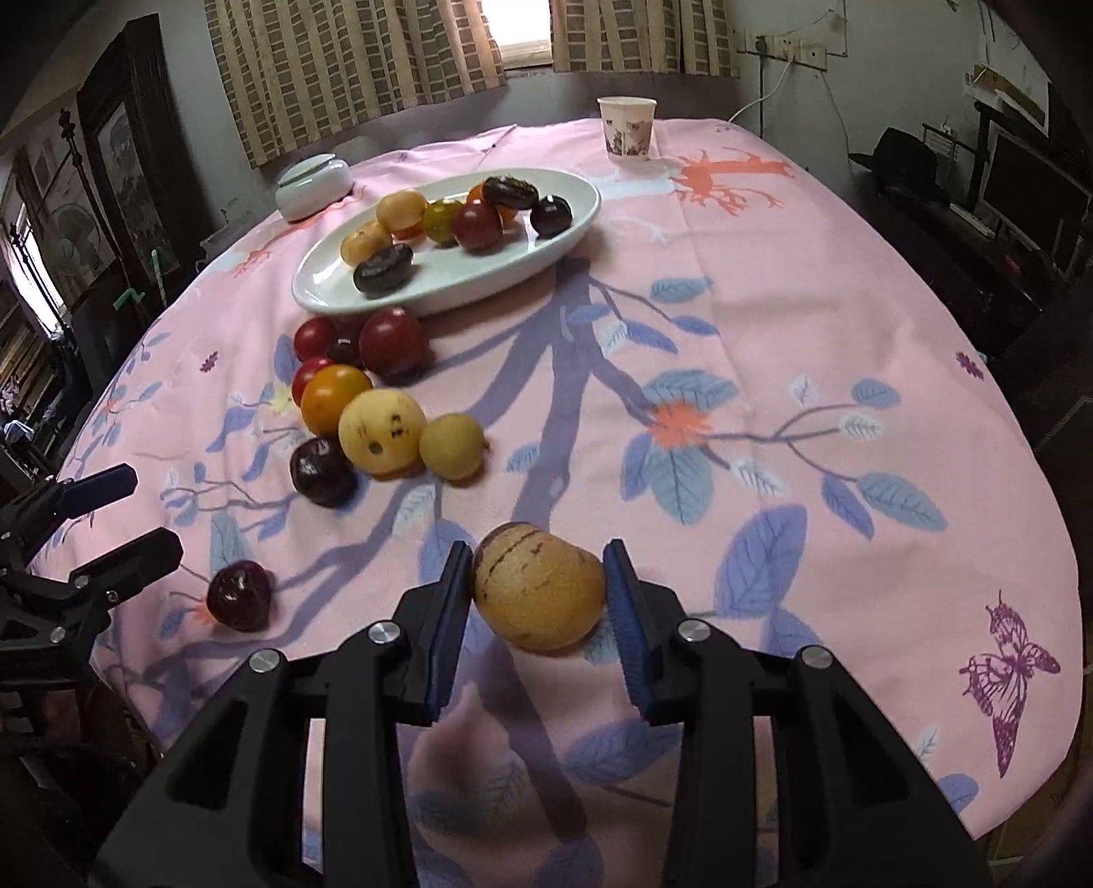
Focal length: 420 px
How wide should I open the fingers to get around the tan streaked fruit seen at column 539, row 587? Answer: roughly 4.0cm
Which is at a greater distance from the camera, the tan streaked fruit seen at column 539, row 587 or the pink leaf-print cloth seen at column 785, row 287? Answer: the pink leaf-print cloth
